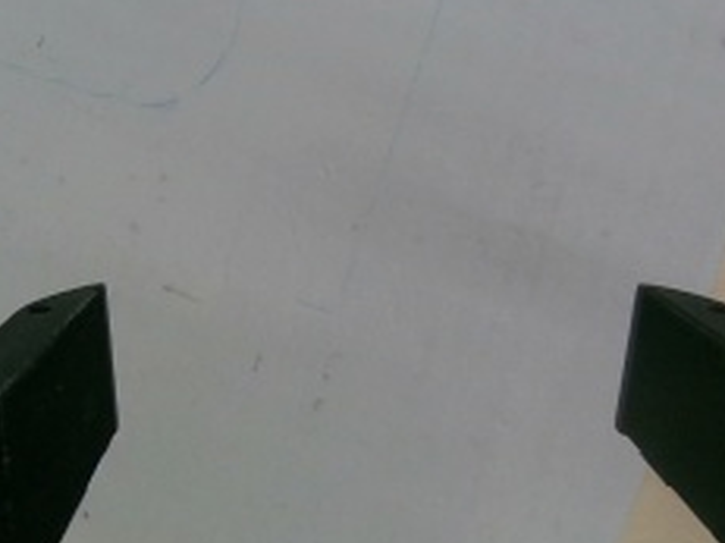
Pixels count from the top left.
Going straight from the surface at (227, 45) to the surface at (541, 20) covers 4.6 inches.
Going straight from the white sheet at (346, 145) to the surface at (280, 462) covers 4.8 inches.
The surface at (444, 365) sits 9.9 inches from the camera.
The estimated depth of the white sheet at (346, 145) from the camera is 10.1 inches.
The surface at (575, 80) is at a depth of 10.0 inches.
